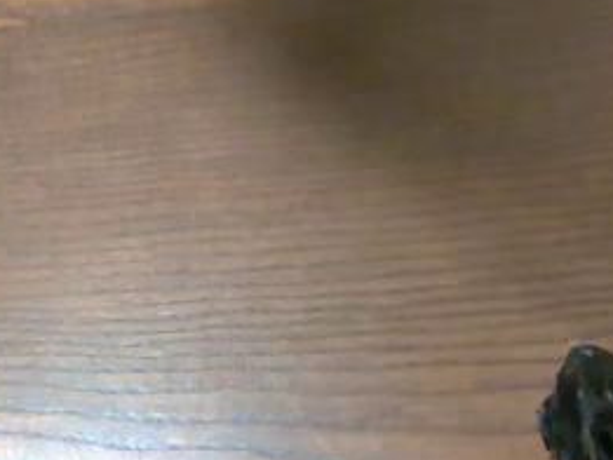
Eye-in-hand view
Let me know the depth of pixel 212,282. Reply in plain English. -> Depth: 28.6 centimeters.
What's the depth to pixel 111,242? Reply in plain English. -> Roughly 28.5 centimeters.
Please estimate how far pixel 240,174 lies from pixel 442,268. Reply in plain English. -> roughly 8.0 centimeters
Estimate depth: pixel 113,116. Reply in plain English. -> It's about 28.8 centimeters away.
